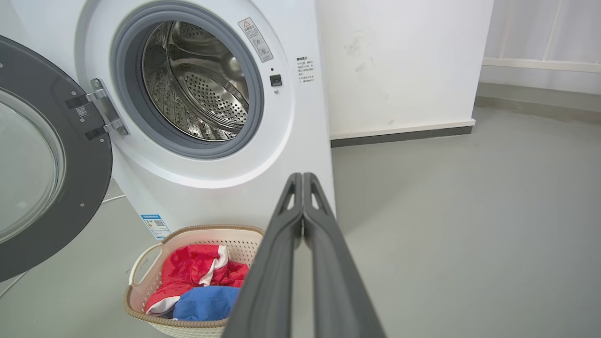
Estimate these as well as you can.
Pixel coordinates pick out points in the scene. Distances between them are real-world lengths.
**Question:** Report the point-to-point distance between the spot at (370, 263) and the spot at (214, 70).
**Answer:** 81.5 cm

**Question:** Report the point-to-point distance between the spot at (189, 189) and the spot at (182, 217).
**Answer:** 12.5 cm

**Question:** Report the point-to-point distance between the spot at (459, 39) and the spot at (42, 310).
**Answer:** 171.5 cm

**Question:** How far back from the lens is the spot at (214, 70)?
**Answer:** 84.1 cm

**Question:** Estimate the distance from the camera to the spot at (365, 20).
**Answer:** 89.9 cm

